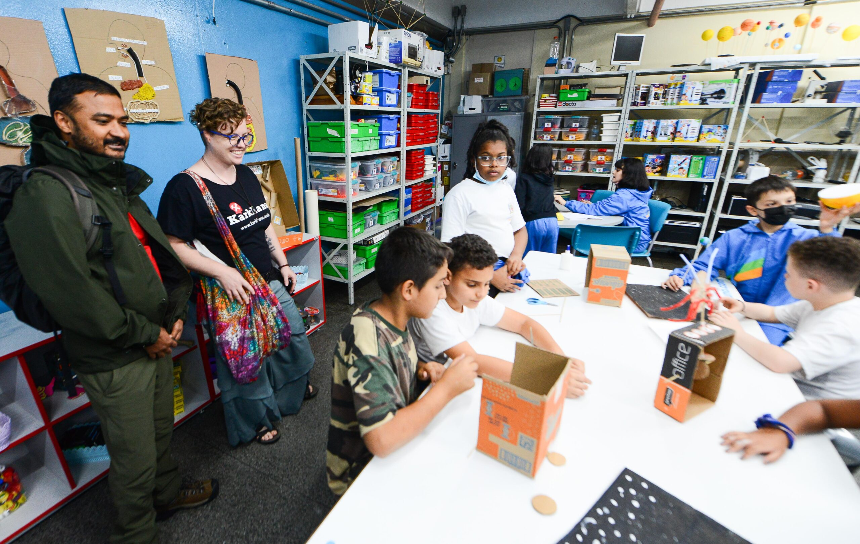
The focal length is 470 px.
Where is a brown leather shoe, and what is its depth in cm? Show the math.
Pixel: (189, 498)
Opposite edges: (156, 516), (217, 483)
Apparent span = sqrt((217 - 156)**2 + (516 - 483)**2) = 69 px
True span ~ 27.6 cm
Distance from the camera = focal length * true span / apparent span = 470 * 27.6 / 69 = 188.0 cm
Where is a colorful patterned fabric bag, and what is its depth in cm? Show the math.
Pixel: (238, 317)
Opposite edges: (194, 172), (255, 379)
Apparent span = sqrt((255 - 194)**2 + (379 - 172)**2) = 216 px
True span ~ 90.8 cm
Distance from the camera = focal length * true span / apparent span = 470 * 90.8 / 216 = 197.6 cm
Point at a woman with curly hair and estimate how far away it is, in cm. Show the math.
Pixel: (220, 266)
Opposite edges: (202, 103), (277, 439)
Apparent span = sqrt((277 - 202)**2 + (439 - 103)**2) = 344 px
True span ~ 146.7 cm
Distance from the camera = focal length * true span / apparent span = 470 * 146.7 / 344 = 200.4 cm
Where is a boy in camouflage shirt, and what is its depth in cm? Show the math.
Pixel: (390, 361)
Opposite edges: (341, 493), (424, 232)
Apparent span = sqrt((424 - 341)**2 + (493 - 232)**2) = 274 px
True span ~ 76.9 cm
Distance from the camera = focal length * true span / apparent span = 470 * 76.9 / 274 = 131.9 cm
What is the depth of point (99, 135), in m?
1.475
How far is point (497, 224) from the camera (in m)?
2.355
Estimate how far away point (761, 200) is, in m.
2.227
